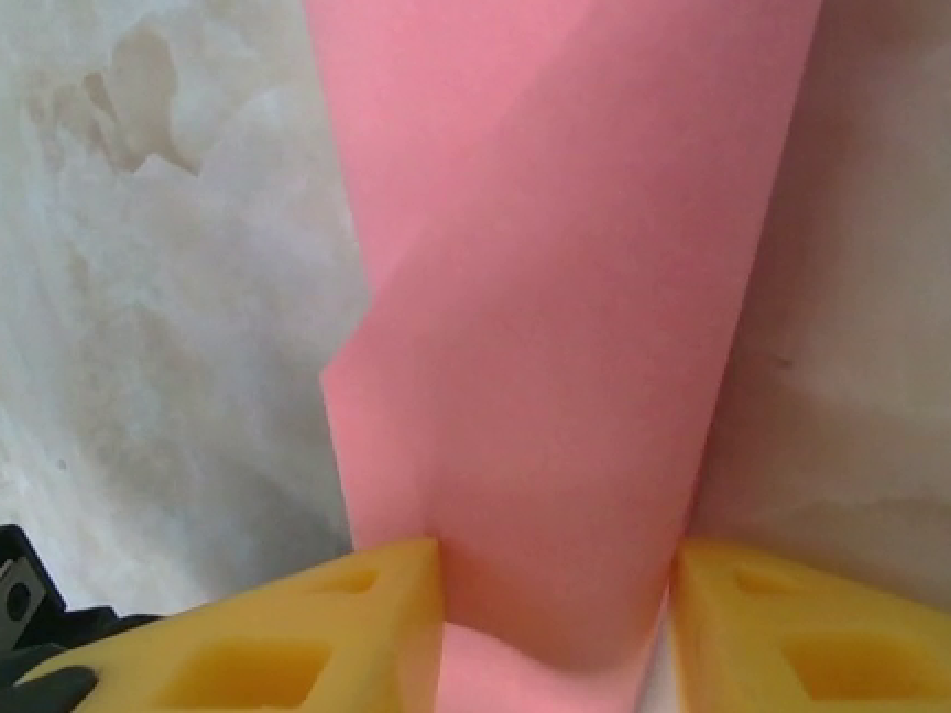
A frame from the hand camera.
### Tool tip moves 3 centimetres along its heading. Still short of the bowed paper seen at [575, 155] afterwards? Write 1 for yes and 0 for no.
0

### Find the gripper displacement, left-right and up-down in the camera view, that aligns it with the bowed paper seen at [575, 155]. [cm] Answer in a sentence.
Translate 0.2 centimetres to the right and 4.4 centimetres up.

